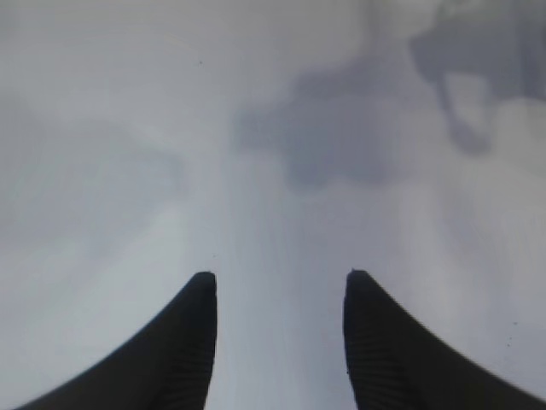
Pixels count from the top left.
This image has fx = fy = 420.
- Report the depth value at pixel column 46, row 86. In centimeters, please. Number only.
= 23.2
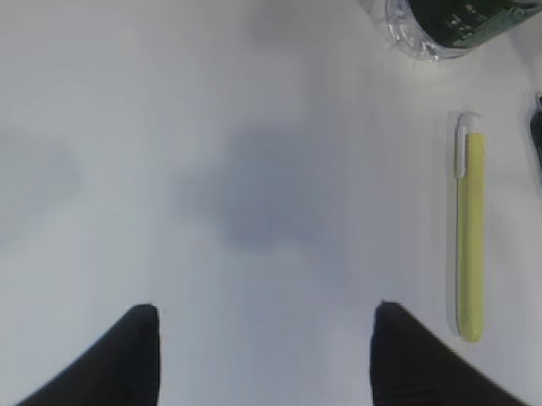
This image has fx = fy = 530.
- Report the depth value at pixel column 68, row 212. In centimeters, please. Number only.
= 25.4
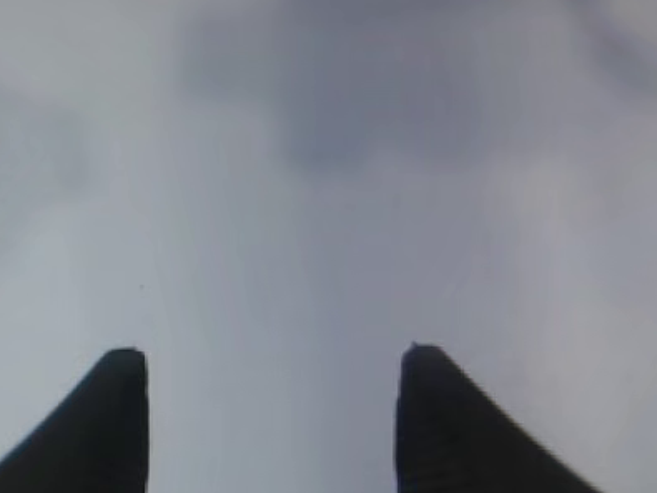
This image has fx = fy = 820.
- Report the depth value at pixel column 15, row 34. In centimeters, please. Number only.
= 22.3
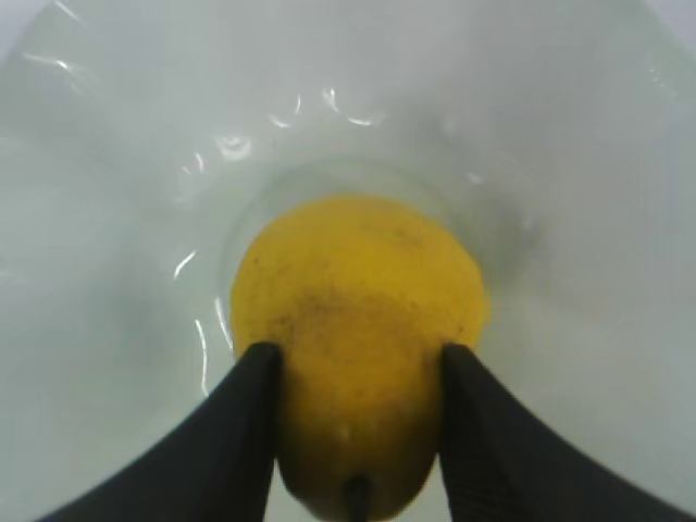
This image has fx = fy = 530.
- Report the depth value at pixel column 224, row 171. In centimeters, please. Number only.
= 18.7
